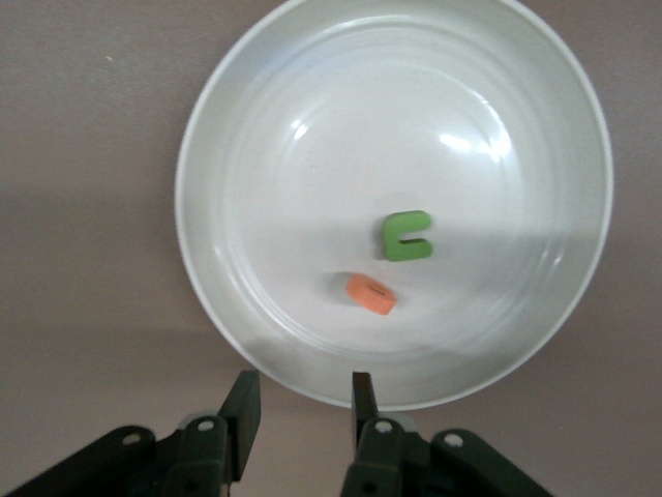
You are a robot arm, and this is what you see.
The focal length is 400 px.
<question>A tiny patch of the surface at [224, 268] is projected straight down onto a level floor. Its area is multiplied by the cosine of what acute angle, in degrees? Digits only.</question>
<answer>39</answer>
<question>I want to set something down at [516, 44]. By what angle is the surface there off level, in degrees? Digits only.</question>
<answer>40</answer>
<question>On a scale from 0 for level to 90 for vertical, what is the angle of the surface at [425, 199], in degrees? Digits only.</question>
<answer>2</answer>
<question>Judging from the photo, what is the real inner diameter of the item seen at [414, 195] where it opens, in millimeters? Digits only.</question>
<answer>193</answer>
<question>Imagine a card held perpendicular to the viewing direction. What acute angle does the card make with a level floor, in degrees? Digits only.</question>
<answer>12</answer>
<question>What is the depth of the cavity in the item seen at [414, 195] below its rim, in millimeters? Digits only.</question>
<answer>21</answer>
